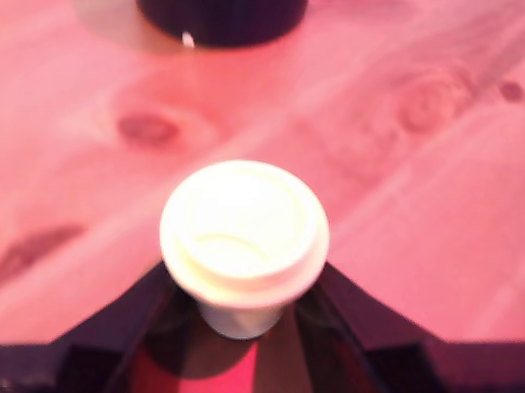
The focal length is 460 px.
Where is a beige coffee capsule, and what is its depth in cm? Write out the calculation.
Pixel: (244, 235)
Endpoints: (194, 173), (294, 300)
Apparent size = √((294 − 194)² + (300 − 173)²) = 162 px
Physical size ≈ 3.4 cm
Distance from the camera = focal length × physical size / apparent size = 460 × 3.4 / 162 = 9.7 cm
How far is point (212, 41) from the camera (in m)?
0.195
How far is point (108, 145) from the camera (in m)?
0.162
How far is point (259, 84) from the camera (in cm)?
18.6
